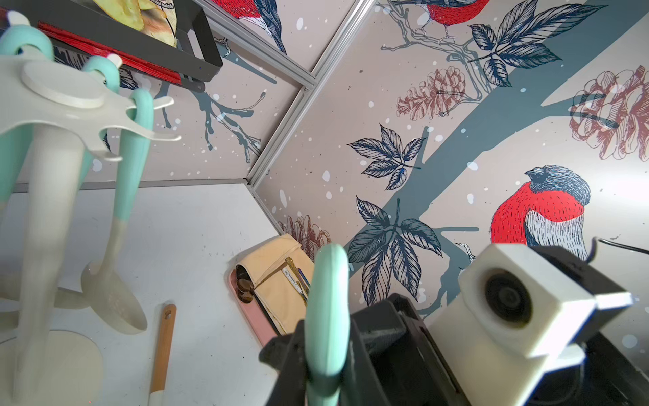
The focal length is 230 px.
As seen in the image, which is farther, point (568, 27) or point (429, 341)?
point (568, 27)

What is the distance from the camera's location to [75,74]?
11.7 cm

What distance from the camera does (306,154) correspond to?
804 millimetres

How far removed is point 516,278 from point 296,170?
0.771 meters

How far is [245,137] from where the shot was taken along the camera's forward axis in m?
0.783

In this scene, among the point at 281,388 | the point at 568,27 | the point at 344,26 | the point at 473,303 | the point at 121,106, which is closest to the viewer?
the point at 281,388

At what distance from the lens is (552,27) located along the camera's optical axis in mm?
477

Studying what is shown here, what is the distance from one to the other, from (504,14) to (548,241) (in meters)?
0.487

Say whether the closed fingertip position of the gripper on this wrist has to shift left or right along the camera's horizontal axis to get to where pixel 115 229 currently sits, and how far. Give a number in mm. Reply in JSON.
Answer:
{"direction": "left", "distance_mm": 176}

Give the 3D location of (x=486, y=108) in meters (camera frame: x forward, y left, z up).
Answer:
(0.543, -0.390, 0.201)

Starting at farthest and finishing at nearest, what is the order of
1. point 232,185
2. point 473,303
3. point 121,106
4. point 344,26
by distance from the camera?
1. point 232,185
2. point 344,26
3. point 121,106
4. point 473,303

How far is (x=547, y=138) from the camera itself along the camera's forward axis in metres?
0.495

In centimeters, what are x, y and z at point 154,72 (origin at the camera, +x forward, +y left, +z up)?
(32.1, 23.8, 16.5)

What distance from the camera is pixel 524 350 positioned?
8.5 centimetres

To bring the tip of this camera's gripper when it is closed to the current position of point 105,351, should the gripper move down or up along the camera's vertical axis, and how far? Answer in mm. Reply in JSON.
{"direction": "down", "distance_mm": 166}

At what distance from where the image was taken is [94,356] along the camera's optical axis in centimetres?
33.1

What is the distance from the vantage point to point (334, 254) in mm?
64

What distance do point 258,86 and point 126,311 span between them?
59.0 cm

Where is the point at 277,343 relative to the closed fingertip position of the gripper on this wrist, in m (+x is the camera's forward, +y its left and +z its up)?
(0.013, 0.022, -0.014)

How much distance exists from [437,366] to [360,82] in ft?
2.285

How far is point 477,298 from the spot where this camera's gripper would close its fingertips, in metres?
0.070

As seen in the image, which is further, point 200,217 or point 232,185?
point 232,185

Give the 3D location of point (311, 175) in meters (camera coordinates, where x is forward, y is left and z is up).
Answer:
(0.800, 0.039, 0.077)

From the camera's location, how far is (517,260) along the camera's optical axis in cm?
9.1

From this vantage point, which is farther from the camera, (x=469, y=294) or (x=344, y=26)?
(x=344, y=26)

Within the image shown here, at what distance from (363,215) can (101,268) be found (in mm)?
604

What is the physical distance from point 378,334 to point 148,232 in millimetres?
563
